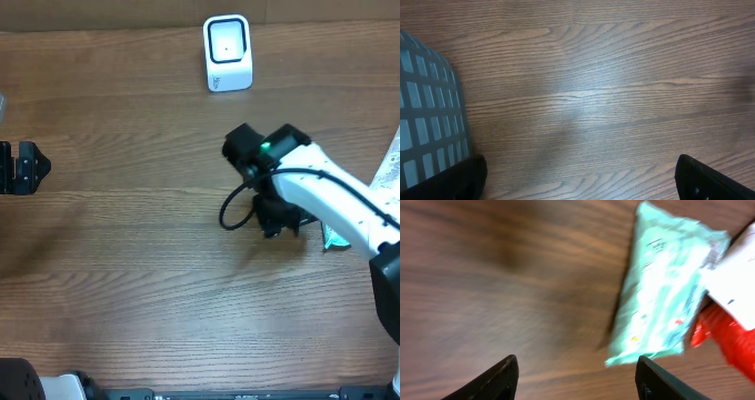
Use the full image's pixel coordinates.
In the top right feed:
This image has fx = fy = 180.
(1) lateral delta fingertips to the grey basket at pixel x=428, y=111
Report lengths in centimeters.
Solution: left by 16.2
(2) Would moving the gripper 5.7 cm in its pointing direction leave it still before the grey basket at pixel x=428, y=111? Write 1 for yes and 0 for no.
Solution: 1
